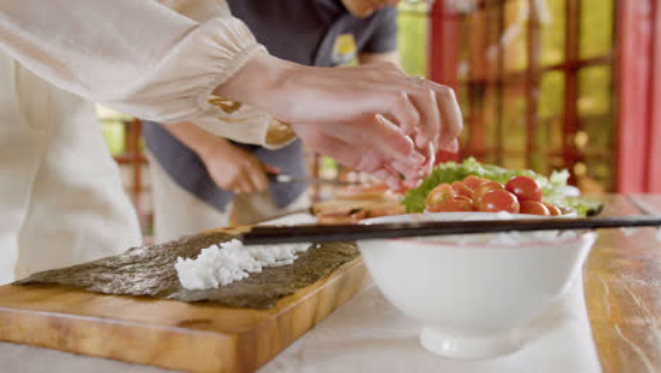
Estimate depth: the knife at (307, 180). Roughly 101.4 centimetres from the viewpoint.
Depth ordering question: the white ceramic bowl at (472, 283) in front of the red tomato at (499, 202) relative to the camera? Yes.
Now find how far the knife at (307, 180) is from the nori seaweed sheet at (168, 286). They're about 55.5 centimetres apart.
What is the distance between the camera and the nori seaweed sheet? About 46.8 centimetres.
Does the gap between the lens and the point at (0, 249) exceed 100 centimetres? No.
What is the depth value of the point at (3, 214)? It's roughly 67.5 centimetres from the lens.
